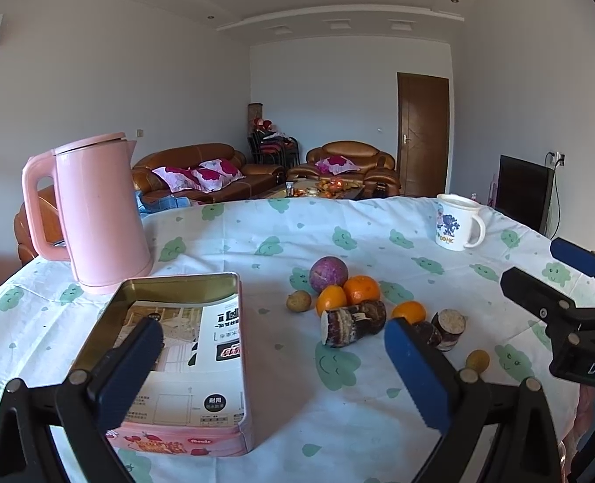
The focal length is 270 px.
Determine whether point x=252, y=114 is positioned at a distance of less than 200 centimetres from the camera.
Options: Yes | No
No

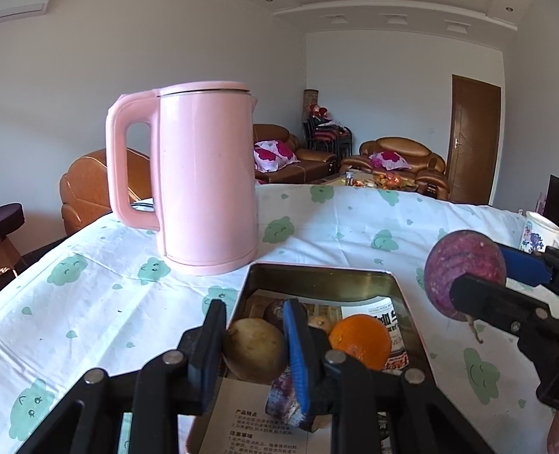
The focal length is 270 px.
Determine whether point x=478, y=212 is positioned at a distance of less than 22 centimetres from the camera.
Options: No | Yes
No

